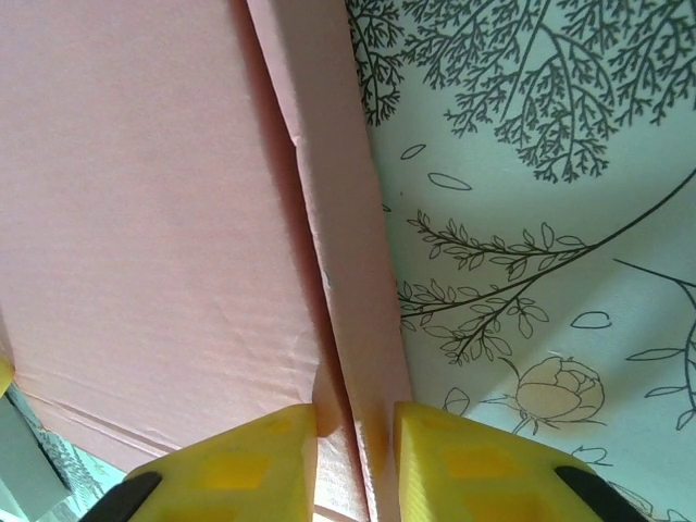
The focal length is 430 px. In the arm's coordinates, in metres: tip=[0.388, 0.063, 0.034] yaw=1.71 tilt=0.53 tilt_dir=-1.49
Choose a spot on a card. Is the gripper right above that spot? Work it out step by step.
Card: at (140, 219)
Where the gripper would land: (361, 416)
Gap right in the image: about -0.064 m
Gap up in the image: about 0.038 m
Image right, in the arm's axes = (cos(yaw), sin(yaw)) = (cos(1.71), sin(1.71)) = (-0.139, 0.990)
Image up, in the arm's axes = (-sin(yaw), cos(yaw)) = (-0.990, -0.139)
Move = gap right * image right + gap up * image up = -0.064 * (-0.139, 0.990) + 0.038 * (-0.990, -0.139) = (-0.029, -0.069) m
Target = tip + move = (0.388, 0.063) + (-0.029, -0.069) = (0.359, -0.006) m
Length of the move = sqrt((-0.029)^2 + (-0.069)^2) = 0.075 m
Lined up (within 0.02 m)? 0.075 >= 0.02, so no
